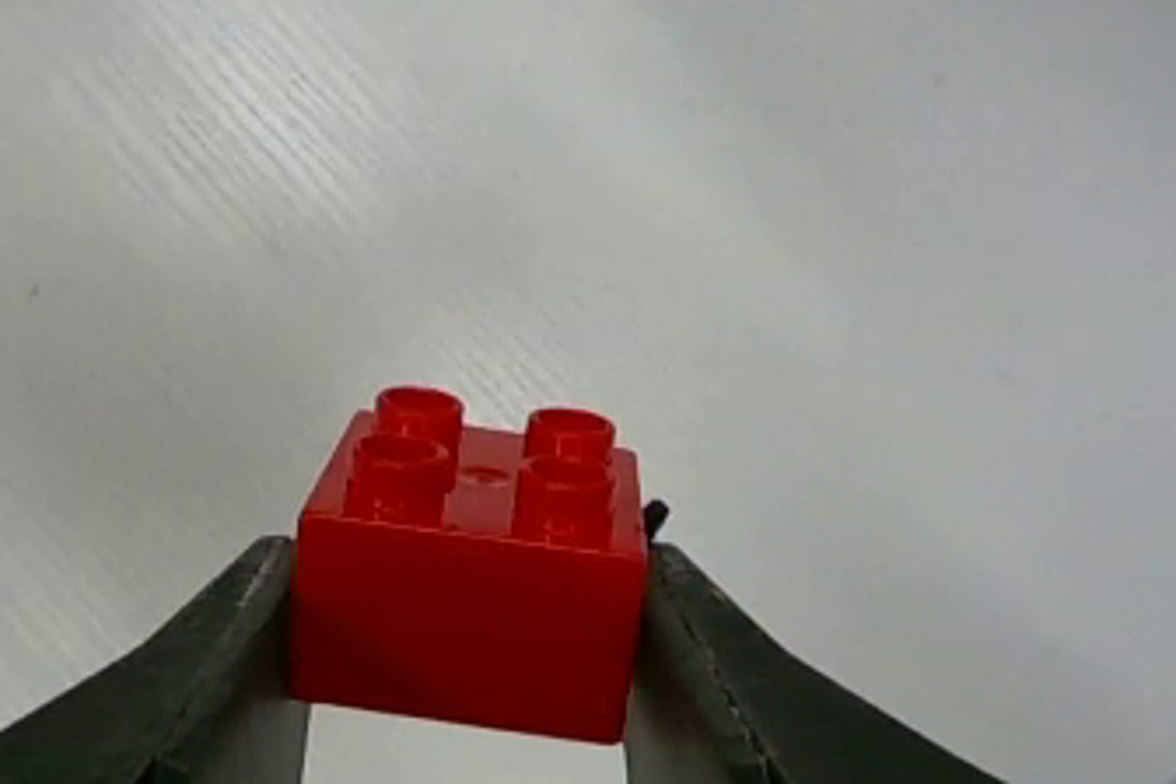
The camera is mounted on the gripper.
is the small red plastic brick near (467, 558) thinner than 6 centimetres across Yes.
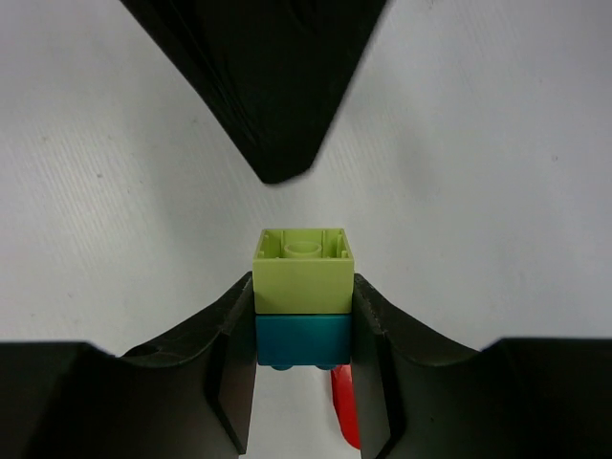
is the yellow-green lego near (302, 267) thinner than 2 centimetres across No.
